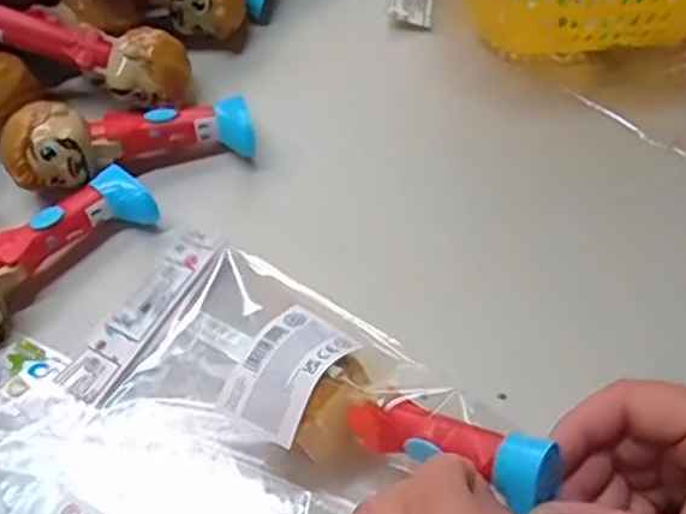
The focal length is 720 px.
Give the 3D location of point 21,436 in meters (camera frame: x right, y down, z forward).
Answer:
(-0.142, 0.080, 0.322)

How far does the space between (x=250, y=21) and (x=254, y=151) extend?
0.371ft

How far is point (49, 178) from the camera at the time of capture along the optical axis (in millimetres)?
377

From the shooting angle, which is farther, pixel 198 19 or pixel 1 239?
pixel 198 19

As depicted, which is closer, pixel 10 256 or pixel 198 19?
pixel 10 256

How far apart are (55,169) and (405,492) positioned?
0.26 metres

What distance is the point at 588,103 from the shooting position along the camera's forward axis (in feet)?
1.40

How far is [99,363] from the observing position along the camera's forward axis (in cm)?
33.8

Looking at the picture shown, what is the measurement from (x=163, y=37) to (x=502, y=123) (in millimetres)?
201

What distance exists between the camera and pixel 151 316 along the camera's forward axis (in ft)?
1.14

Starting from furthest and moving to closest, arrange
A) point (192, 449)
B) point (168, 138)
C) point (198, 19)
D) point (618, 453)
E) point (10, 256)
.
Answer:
point (198, 19) → point (168, 138) → point (10, 256) → point (192, 449) → point (618, 453)

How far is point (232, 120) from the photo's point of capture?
0.39 metres

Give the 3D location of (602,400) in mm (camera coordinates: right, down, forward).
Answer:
(94, 52, 255)

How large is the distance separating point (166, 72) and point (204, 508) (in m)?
0.23

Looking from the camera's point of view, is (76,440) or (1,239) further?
(1,239)

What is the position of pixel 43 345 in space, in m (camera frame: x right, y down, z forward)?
(-0.142, 0.042, 0.350)

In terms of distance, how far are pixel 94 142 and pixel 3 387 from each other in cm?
13.1

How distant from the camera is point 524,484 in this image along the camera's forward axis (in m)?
0.24

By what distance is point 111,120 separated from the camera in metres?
0.39

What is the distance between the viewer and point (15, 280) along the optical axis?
34.8 cm

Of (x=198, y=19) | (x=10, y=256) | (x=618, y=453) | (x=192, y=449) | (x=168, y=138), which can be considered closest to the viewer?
(x=618, y=453)

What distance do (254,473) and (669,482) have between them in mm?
171

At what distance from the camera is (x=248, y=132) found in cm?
39.3
